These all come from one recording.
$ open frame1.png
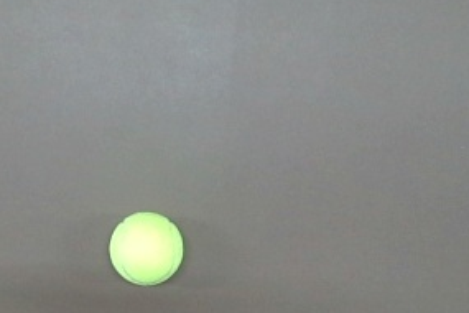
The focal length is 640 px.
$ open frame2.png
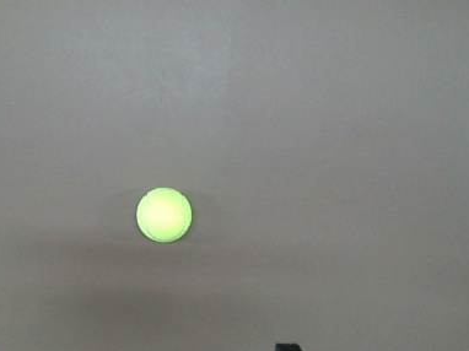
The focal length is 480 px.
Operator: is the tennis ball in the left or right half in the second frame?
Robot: left
